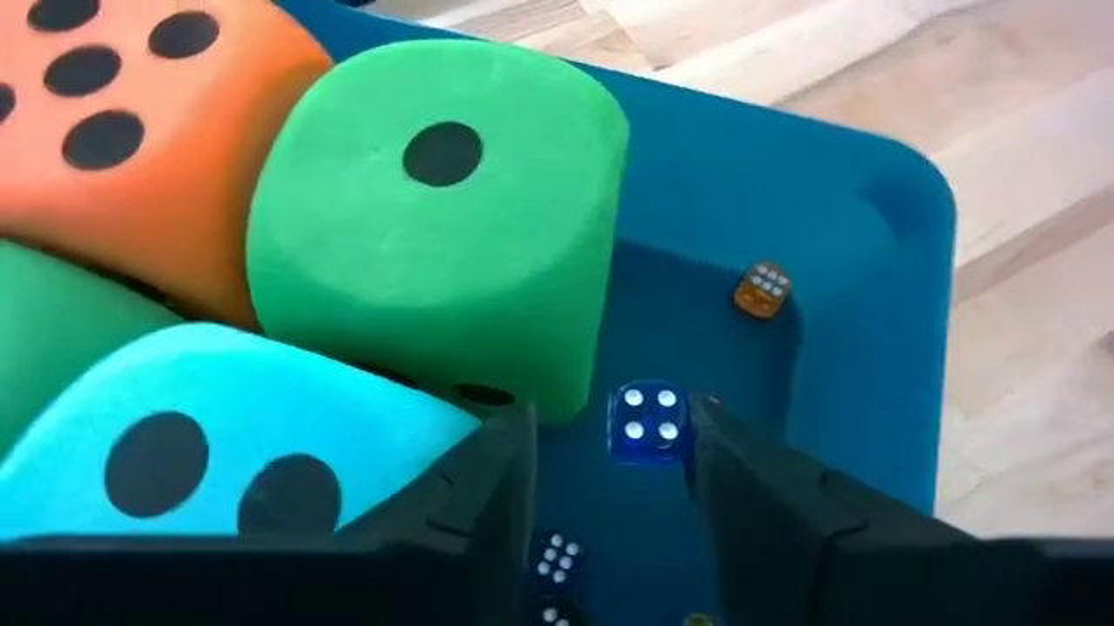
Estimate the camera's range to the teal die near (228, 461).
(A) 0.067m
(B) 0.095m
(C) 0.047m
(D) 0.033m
B
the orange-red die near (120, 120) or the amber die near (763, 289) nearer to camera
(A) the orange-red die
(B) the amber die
A
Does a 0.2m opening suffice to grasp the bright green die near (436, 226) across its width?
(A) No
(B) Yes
B
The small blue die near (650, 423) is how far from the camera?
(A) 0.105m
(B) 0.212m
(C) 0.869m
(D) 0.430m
A
